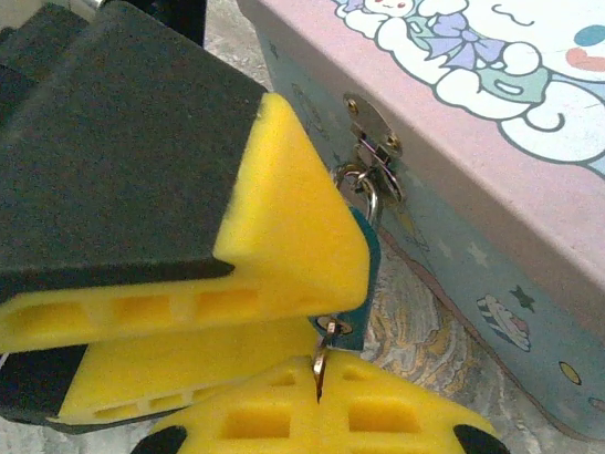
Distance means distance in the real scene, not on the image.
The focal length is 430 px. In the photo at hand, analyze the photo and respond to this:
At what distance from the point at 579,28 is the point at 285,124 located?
0.231 ft

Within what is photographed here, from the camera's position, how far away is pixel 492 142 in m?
0.08

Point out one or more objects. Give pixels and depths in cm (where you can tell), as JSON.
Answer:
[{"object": "thin key", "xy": [321, 350], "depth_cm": 9.2}, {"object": "padlock", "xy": [371, 265]}, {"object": "cartoon tin", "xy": [490, 115], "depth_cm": 8.5}]

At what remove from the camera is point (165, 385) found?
10.5 cm

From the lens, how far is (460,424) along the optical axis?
0.209 feet

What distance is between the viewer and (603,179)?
0.07m

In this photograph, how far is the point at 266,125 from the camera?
6.9 centimetres

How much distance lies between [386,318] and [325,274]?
0.08m

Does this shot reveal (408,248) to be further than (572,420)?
Yes

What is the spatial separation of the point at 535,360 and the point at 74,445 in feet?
0.46

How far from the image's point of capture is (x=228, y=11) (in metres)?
0.26

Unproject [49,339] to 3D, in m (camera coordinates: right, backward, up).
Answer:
(-0.036, -0.063, -0.016)

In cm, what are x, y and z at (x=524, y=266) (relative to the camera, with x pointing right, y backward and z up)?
(4.3, -8.2, -0.8)

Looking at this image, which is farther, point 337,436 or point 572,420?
point 572,420

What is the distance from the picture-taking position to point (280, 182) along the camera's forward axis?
6.6 cm

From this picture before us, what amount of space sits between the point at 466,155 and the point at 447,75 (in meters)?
0.02

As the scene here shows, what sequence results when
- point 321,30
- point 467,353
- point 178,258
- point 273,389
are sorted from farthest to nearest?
point 467,353 > point 321,30 > point 273,389 > point 178,258

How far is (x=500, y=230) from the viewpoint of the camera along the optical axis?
8.2 cm
